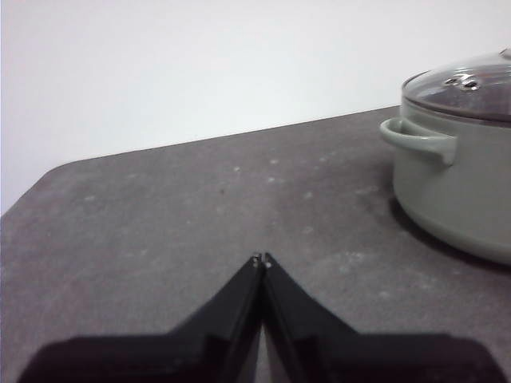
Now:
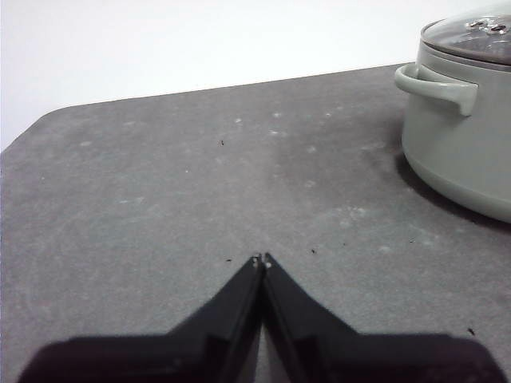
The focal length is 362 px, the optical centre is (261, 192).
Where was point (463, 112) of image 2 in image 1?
[446, 162]
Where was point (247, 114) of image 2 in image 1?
[246, 162]
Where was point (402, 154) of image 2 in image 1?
[394, 198]
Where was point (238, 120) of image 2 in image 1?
[237, 168]
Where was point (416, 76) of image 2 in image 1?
[400, 128]
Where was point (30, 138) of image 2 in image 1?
[36, 194]
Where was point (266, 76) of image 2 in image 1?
[262, 124]
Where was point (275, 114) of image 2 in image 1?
[273, 161]
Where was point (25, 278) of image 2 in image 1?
[33, 337]
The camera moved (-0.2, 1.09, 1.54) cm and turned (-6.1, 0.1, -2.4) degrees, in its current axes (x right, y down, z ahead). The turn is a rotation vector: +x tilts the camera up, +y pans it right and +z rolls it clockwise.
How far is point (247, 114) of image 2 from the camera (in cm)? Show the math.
In image 1: (246, 162)
Lens distortion: small
With the camera's turn undone = (246, 162) rotated by (6.1, -0.1, 2.4) degrees = (247, 122)
Parallax in y = 122 - 114 = 8 px, too small to triangulate
Depth: about 59.8 cm
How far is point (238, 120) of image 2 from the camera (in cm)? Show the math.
In image 1: (237, 168)
Lens distortion: small
With the camera's turn undone = (237, 168) rotated by (6.1, -0.1, 2.4) degrees = (238, 128)
Parallax in y = 128 - 120 = 8 px, too small to triangulate
Depth: about 58.2 cm
